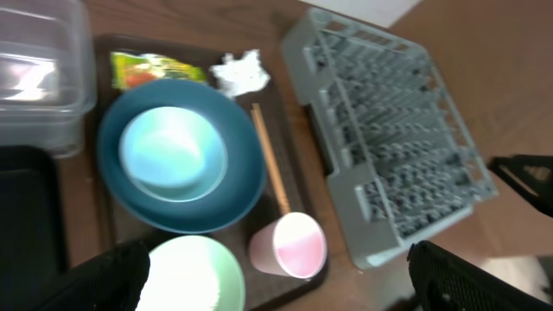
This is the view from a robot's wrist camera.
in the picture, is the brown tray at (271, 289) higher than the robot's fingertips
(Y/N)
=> N.
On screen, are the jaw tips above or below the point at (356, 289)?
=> In the picture, the jaw tips are above the point at (356, 289).
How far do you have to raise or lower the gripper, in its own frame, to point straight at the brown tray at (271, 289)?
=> You'd move 26.3 centimeters down.
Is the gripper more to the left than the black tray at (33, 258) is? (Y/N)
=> N
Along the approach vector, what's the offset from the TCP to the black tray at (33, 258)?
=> Approximately 12.1 centimeters.
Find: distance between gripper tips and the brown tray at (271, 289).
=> 32.8 centimeters in a straight line.
